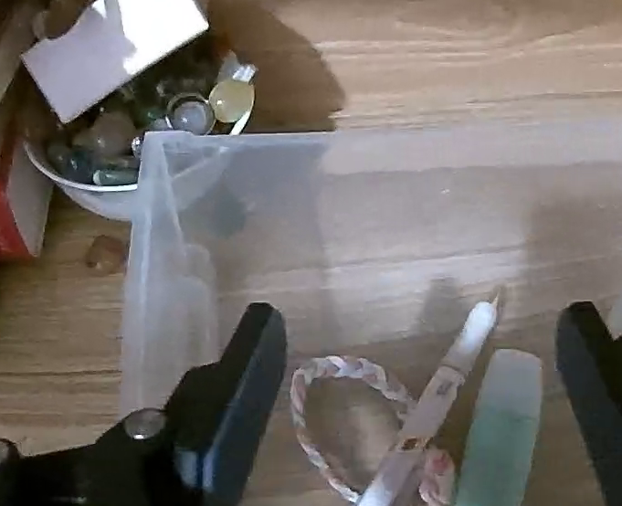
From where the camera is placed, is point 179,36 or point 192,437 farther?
point 179,36

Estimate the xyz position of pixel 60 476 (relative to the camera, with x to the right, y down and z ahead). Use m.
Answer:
(-0.043, 0.038, 0.083)

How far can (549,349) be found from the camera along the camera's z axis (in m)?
0.227

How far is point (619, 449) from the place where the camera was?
0.072 meters

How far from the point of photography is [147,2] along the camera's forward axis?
0.619ft

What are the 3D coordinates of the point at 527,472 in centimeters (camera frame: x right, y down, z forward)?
(7.3, 8.2, 18.1)

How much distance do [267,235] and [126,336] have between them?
0.325ft

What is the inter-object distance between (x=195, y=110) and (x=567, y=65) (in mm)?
246

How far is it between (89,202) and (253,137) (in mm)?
82

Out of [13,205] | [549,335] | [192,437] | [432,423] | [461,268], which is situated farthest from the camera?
[461,268]

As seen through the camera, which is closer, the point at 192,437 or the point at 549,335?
the point at 192,437

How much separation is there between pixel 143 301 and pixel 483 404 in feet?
0.411

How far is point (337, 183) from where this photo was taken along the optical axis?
0.691 ft

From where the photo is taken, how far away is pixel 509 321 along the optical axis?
23.6 cm

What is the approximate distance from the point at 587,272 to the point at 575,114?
6.20 inches

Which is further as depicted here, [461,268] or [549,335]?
[461,268]

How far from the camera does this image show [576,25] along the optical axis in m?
0.301

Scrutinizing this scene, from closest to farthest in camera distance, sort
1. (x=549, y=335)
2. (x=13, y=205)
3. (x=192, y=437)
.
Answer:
(x=192, y=437)
(x=13, y=205)
(x=549, y=335)

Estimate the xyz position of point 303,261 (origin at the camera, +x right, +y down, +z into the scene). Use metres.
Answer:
(-0.003, 0.004, 0.247)

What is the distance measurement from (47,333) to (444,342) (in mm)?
171

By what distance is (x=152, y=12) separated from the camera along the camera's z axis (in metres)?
0.191

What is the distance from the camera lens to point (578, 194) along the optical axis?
0.236 m

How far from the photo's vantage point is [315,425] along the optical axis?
0.660 feet
